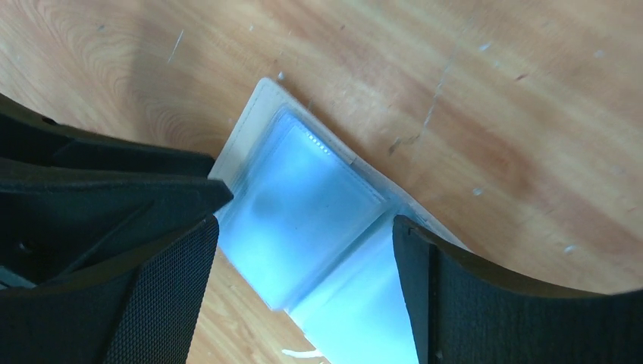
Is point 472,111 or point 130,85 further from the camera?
point 130,85

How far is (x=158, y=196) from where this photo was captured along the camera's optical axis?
0.14 m

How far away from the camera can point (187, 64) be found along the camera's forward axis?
0.18 metres

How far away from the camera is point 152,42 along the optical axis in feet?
0.62

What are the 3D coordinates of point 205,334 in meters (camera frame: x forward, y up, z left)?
(0.235, -0.112, 0.082)

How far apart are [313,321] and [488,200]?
10.7 cm

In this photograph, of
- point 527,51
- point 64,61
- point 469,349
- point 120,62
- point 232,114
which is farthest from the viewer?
point 64,61

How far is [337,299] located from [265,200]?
0.06m

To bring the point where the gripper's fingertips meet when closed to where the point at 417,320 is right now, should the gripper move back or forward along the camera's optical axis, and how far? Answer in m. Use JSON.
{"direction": "back", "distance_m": 0.036}

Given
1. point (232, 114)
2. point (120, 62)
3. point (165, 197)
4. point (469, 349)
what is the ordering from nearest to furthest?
point (469, 349) → point (165, 197) → point (232, 114) → point (120, 62)

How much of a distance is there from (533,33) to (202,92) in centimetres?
15.7

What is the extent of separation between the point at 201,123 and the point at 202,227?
3.20 inches

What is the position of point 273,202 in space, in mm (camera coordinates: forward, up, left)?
(168, -12, 23)

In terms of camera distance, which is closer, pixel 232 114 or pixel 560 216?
pixel 560 216

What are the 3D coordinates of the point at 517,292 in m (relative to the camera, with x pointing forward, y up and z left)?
(0.061, -0.021, -0.038)

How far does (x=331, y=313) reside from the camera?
0.555ft

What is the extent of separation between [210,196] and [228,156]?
0.109ft

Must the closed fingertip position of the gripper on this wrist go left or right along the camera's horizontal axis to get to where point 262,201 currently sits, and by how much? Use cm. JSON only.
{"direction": "left", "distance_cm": 2.3}

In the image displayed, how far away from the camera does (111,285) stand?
72 millimetres

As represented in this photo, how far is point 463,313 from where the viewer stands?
7.8 cm

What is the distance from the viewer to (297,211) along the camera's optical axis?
16.2 cm

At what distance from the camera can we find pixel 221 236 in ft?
0.62

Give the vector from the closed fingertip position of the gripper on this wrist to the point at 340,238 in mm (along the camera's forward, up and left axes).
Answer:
(6, -8, -16)

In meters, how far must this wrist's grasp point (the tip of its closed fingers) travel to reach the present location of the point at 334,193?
0.02

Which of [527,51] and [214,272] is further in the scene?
[214,272]

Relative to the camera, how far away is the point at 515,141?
0.12m

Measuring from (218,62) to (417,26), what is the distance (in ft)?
0.34
